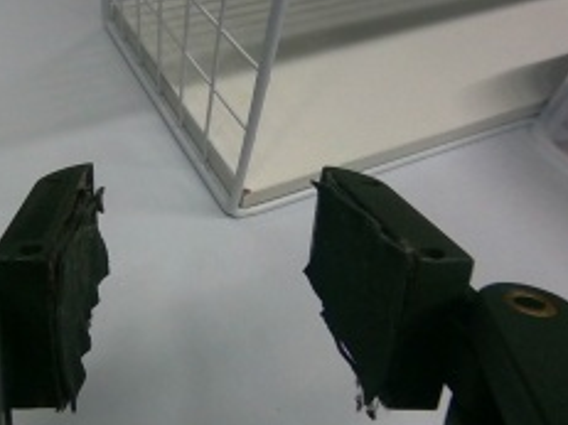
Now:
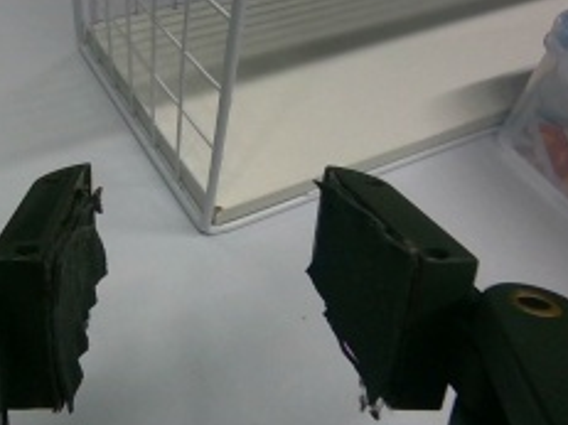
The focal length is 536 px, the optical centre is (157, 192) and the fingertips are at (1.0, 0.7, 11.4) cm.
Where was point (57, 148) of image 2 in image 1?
[79, 127]
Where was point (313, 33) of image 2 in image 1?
[346, 16]
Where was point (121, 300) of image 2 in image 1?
[140, 285]
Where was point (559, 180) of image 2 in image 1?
out of view
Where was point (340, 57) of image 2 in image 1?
[373, 42]
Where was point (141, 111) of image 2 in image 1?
[168, 91]
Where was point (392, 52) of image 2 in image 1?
[426, 39]
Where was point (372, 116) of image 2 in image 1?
[405, 103]
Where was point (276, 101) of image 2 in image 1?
[307, 85]
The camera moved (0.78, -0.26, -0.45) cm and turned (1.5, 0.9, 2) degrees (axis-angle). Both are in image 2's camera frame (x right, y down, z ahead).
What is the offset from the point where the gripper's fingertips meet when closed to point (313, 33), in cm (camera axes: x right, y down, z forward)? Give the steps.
Same point in image 1: (346, 16)
Lens distortion: small
Corrected for the turn = (346, 16) rotated by (-1.5, -0.9, -2) degrees = (329, 26)
Shift in x = 329 − 313 = 16 px
Pixels from centre = 329 − 157 = 172 px
Depth = (focal length × move right − pixels from centre × move ahead) ÷ shift = (536 × 0.78 − 172 × (-0.45)) ÷ 16 = (418.08 − (-77.4)) ÷ 16 = 495.48 ÷ 16 = 31.0 cm
Right of the camera = (x − centre x) × depth ÷ focal length = (313 − 157) × 31.0 ÷ 536 = 9.0 cm
Down from the camera = (y − centre y) × depth ÷ focal length = (33 − 192) × 31.0 ÷ 536 = -9.2 cm
From the fingertips = (right, down, depth) − fingertips = (9.0, -9.2, 31.0) − (1.0, 0.7, 11.4) = (8.0, -9.9, 19.6) cm
Between the fingers? no
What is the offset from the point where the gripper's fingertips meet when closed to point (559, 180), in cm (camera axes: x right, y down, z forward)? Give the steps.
Same point in image 1: out of view, so can't triangulate
Depth by eye ≈ 24.2 cm
Right of the camera ≈ 18.4 cm
Down from the camera ≈ -0.5 cm
From the fingertips = (right, down, depth) − fingertips = (18.4, -0.5, 24.2) − (1.0, 0.7, 11.4) = (17.4, -1.2, 12.8) cm
Between the fingers? no
